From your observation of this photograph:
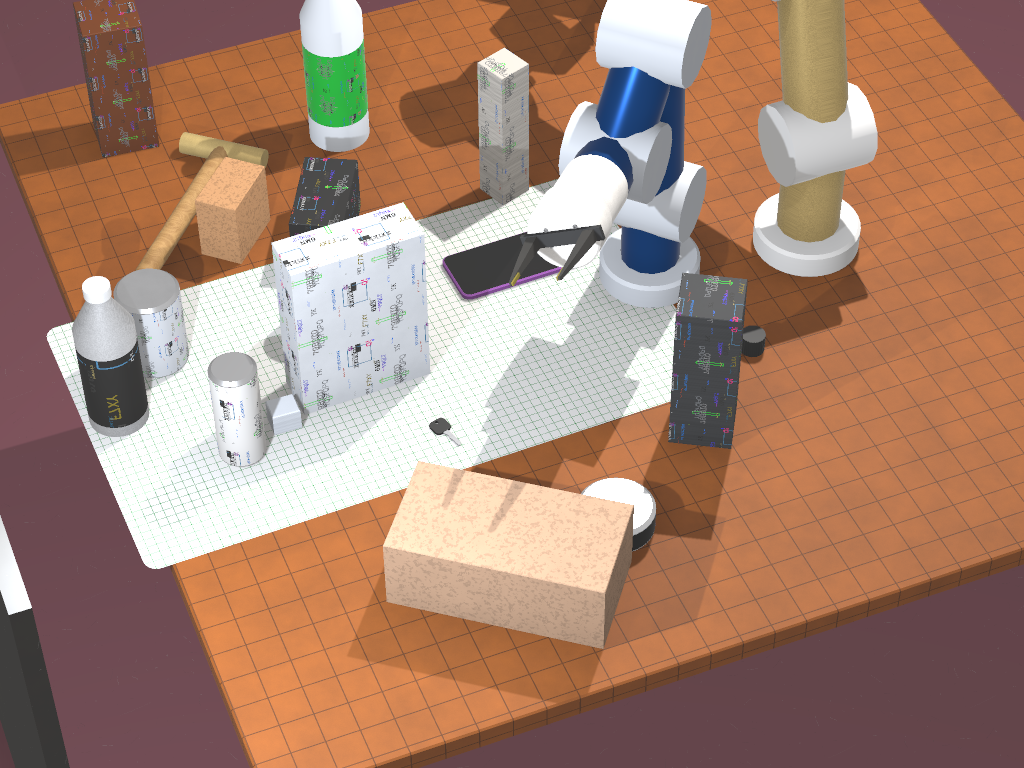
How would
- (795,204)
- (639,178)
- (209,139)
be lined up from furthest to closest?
(209,139)
(795,204)
(639,178)

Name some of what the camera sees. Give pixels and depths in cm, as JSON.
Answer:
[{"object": "box", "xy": [509, 554], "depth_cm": 245.5}]

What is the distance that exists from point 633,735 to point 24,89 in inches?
69.02

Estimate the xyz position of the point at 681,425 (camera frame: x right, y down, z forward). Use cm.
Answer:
(18.7, 4.6, 266.3)

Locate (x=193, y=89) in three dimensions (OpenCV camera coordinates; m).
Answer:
(-0.413, -0.382, 3.126)

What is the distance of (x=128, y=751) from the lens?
10.838 feet

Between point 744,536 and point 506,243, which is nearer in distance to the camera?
point 744,536

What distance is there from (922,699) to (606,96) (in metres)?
1.16

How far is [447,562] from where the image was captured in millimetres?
2455

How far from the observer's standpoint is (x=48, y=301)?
3925 millimetres

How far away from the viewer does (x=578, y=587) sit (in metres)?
2.42

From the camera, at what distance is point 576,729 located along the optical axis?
332.4 centimetres

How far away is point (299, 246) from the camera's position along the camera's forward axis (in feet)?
8.51

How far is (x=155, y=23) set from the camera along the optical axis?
443.8 centimetres

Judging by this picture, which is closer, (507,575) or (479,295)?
(507,575)

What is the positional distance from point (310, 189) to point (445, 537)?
58.5 centimetres

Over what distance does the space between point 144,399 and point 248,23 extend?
6.145 ft

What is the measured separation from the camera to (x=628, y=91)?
102.03 inches
